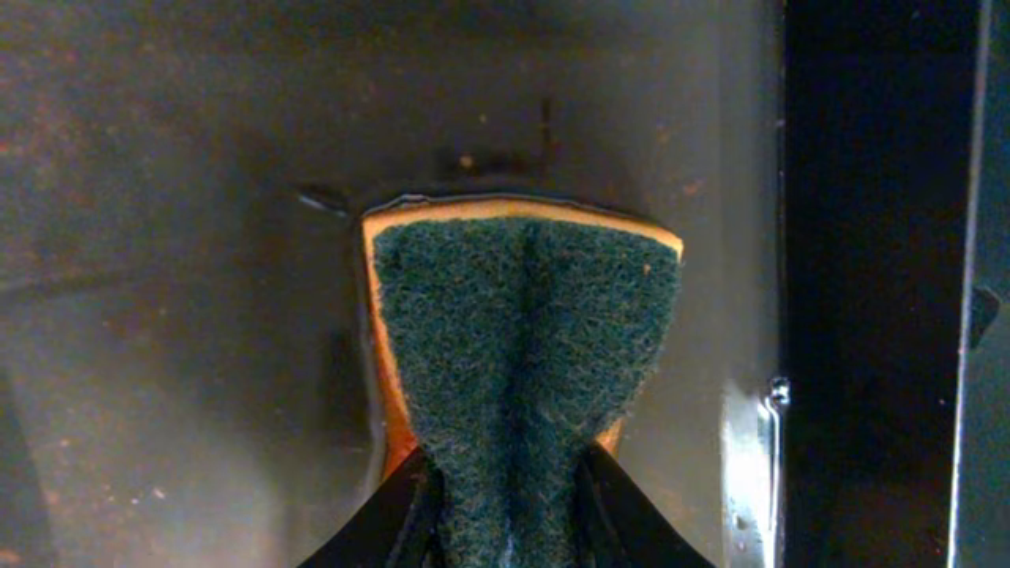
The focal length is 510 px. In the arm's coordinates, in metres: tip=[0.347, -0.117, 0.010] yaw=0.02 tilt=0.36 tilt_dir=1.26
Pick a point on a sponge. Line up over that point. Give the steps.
Sponge: at (529, 330)
Going straight down, the gripper lands at: (505, 466)
Error right in the image ≈ 0.004 m
Error up in the image ≈ 0.026 m
Image right, in the arm's axes = (cos(yaw), sin(yaw)) = (cos(0.02), sin(0.02)) = (1.000, 0.020)
Image up, in the arm's axes = (-sin(yaw), cos(yaw)) = (-0.020, 1.000)
Move = error right × image right + error up × image up = 0.004 × (1.000, 0.020) + 0.026 × (-0.020, 1.000) = (0.003, 0.026) m
New position = tip + move = (0.347, -0.117) + (0.003, 0.026) = (0.350, -0.091) m
Distance to move = √(0.003² + 0.026²) = 0.026 m
Lined up already (within 0.02 m)? 0.026 ≥ 0.02, so no
